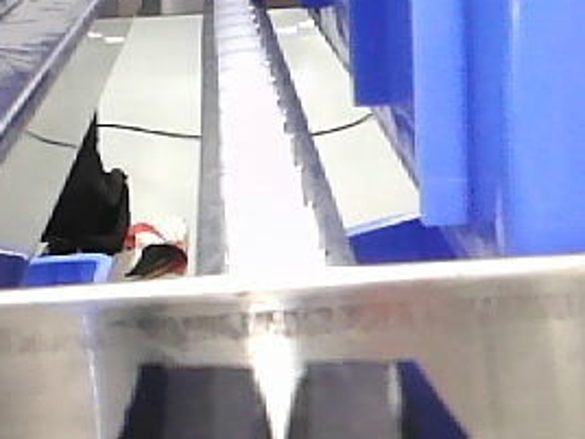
So how much further back is the spot at (5,156) than the spot at (507,337), then (centimetres)? Answer in JSON.
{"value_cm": 11}
distance camera the spot at (418,99)
Use centimetres. Answer in JSON.
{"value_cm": 20}
What's the z-distance of the spot at (121,385) from the camera (centimetres)? Answer in JSON.
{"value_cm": 20}
I'd like the distance from the camera to the spot at (461,411). Use centimetres. Answer in JSON.
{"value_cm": 20}
